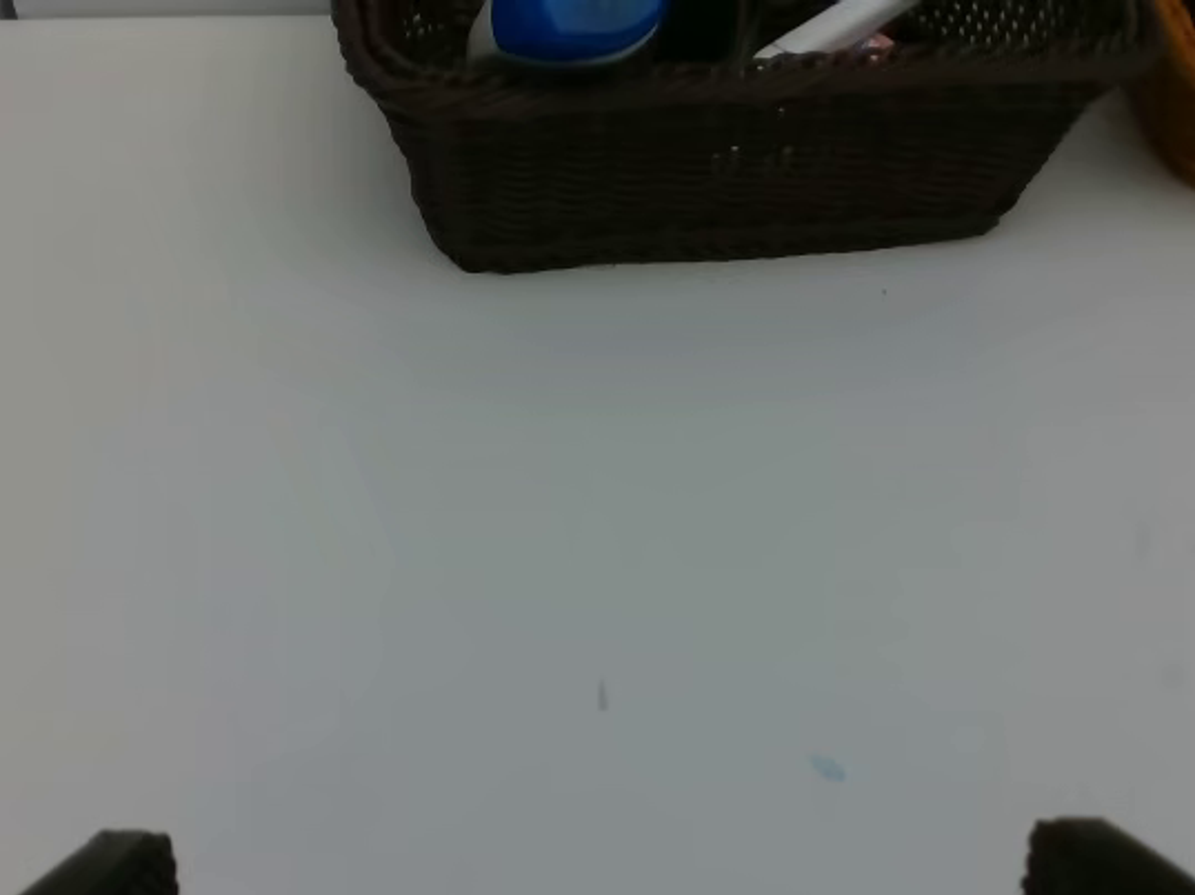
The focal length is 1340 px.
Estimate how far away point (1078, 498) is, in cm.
49.0
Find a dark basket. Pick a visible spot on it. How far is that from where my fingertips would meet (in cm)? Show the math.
Where the fingertips would meet: at (599, 870), depth ≈ 12.4 cm
Dark basket: at (729, 167), depth ≈ 49.7 cm
Forward = object depth - fingertip depth = 49.7 - 12.4 = 37.3 cm
Right of the fingertips ≈ 5.8 cm
Down from the fingertips ≈ -16.8 cm
Distance = sqrt(forward^2 + right^2 + down^2) = sqrt(37.3^2 + 5.8^2 + (-16.8)^2) = 41.3 cm
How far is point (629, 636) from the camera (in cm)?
44.6
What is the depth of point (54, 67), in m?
0.594
